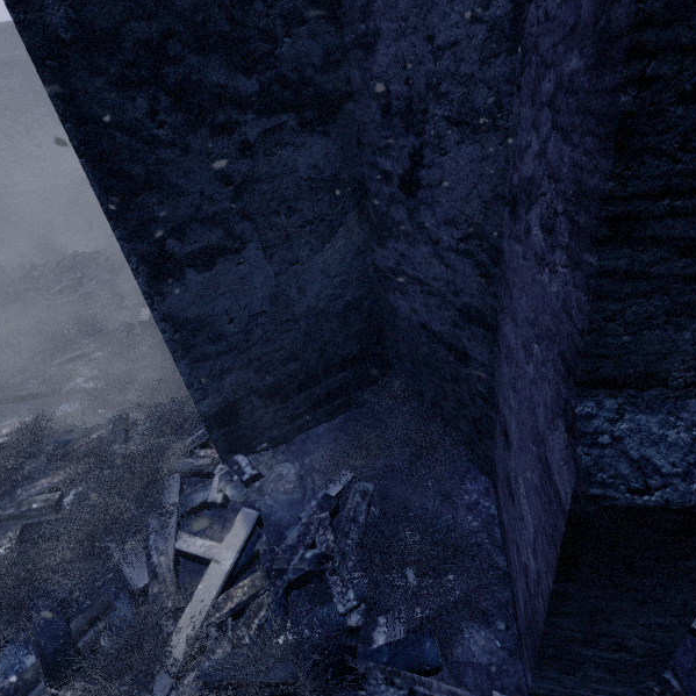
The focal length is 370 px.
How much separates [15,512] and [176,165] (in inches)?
173

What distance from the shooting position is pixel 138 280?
10.9ft

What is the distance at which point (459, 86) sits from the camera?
2457 mm

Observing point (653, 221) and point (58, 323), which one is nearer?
point (653, 221)

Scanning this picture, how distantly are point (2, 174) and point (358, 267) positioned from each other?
22191 mm

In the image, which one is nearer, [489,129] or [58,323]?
[489,129]

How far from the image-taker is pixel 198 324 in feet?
12.2

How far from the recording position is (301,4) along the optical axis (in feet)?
10.1

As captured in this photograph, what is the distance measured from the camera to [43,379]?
253 inches

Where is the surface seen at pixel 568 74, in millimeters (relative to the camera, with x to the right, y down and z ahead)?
(813, -1006, 1352)

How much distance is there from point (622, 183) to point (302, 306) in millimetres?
3375

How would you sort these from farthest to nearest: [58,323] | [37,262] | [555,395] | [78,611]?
[37,262] → [58,323] → [78,611] → [555,395]

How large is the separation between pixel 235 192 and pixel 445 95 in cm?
194

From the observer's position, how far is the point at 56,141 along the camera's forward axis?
18.6 meters

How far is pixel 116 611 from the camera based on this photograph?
3240 millimetres

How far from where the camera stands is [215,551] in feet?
11.7

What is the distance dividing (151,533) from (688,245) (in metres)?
4.54

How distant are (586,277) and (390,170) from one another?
2642mm

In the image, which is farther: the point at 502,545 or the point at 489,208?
the point at 502,545

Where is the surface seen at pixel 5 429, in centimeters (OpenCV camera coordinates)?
(-531, 126, 578)

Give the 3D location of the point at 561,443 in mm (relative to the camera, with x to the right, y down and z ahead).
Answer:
(899, 400, 1569)

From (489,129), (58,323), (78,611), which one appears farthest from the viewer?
(58,323)

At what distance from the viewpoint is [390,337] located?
478 centimetres
